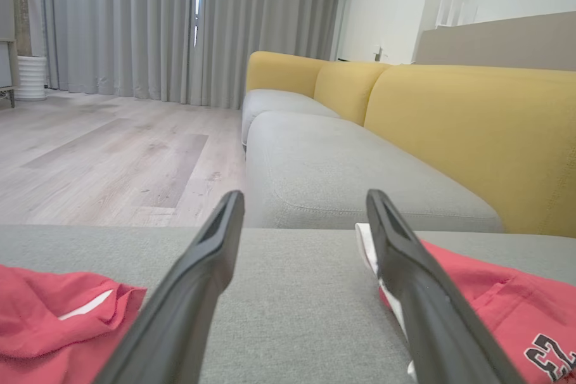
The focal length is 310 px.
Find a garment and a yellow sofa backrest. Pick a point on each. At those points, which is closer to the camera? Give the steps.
Garment: pixel (6, 327), depth ~ 18.0 cm
Yellow sofa backrest: pixel (549, 138), depth ~ 66.9 cm
Depths: 18.0 < 66.9
Closer: garment
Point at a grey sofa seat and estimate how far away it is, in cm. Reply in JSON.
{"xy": [318, 159], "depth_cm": 79.2}
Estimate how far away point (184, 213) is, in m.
1.137
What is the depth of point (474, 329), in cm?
6.0
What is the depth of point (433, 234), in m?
0.475
